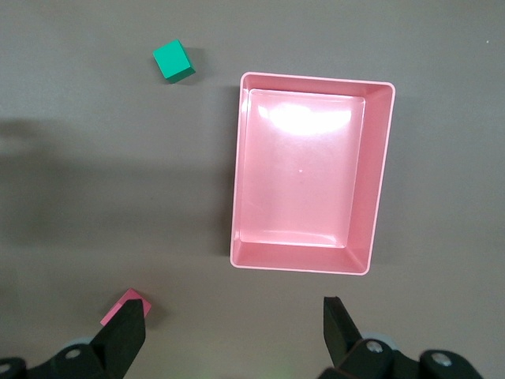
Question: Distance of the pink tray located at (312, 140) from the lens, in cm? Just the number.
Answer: 58.0

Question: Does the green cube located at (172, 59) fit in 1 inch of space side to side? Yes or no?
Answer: no

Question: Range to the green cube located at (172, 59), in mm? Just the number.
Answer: 512

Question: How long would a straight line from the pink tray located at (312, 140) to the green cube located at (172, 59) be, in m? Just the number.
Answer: 0.287

